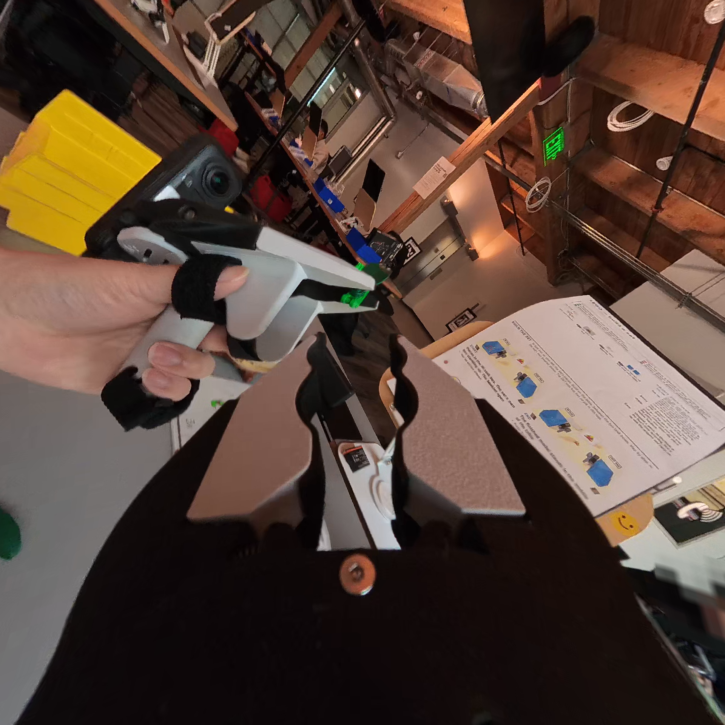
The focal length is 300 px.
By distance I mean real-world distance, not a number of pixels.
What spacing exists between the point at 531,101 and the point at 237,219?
4.186 m

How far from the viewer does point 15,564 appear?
0.636 feet

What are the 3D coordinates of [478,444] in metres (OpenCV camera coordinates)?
(0.030, 0.021, 0.078)

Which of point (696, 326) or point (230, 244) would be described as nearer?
point (230, 244)

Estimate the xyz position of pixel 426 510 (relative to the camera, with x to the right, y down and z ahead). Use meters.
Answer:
(0.015, 0.034, 0.069)

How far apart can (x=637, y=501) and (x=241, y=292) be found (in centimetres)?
48.0

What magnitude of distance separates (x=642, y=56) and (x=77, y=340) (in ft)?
14.063

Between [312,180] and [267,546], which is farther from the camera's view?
[312,180]

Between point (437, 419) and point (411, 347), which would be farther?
point (411, 347)

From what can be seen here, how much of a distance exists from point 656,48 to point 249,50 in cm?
508.2

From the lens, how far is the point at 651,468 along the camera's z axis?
363 mm

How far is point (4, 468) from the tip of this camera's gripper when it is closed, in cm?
27.7

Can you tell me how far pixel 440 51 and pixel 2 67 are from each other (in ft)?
17.516

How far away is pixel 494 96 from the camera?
2853 millimetres

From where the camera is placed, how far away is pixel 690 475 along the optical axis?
9.751 feet

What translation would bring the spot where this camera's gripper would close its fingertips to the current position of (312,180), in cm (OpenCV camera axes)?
(-48.8, -178.4, 284.7)

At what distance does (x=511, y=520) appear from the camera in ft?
0.204

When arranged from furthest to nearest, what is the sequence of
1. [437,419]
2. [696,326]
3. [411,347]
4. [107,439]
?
[696,326] > [107,439] > [411,347] > [437,419]

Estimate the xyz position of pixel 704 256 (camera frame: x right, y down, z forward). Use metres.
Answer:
(3.884, -1.209, 3.459)

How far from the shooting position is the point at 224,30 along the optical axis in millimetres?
1459

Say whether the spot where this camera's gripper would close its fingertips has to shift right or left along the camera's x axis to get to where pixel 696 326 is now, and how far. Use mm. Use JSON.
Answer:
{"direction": "right", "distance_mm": 3678}

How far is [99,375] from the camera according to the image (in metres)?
0.174

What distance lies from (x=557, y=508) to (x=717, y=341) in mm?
4890

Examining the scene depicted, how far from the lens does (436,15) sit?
397.1 cm

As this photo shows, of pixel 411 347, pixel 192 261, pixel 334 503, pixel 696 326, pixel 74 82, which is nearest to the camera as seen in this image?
pixel 411 347

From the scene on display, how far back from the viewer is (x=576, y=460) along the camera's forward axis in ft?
1.277

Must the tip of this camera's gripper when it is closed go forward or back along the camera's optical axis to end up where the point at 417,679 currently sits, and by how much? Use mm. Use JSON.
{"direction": "back", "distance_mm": 113}
